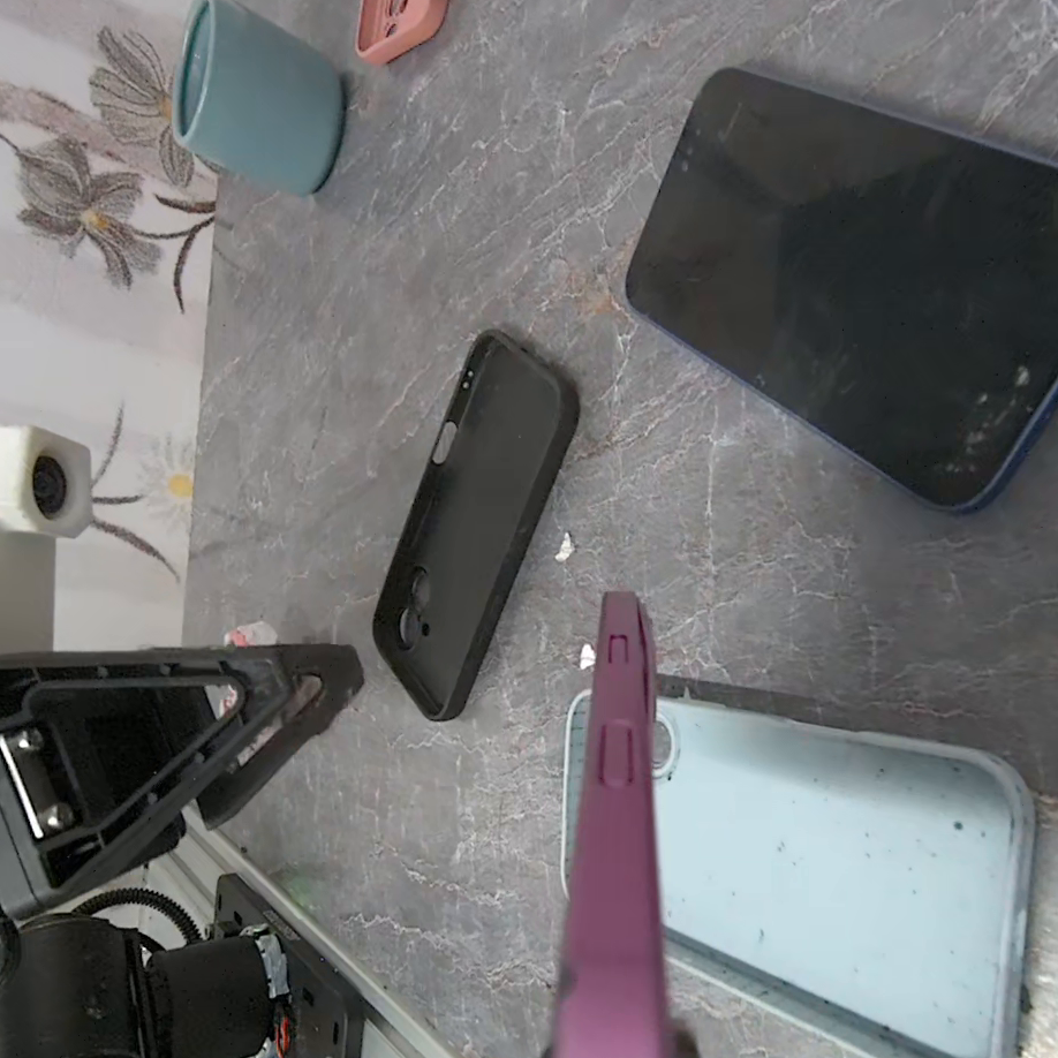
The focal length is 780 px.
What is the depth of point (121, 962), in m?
0.389
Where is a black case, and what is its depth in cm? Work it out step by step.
Location: (514, 405)
Opposite edges: (404, 686), (534, 359)
Size in the image = sqrt((534 - 404)^2 + (686 - 359)^2) = 352 px
Actual size: about 15.3 cm
Depth = focal length * actual size / size in the image = 780 * 15.3 / 352 = 33.9 cm
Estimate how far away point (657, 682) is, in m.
0.261
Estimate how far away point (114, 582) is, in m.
0.658
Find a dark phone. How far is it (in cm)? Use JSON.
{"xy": [883, 265], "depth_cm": 20.1}
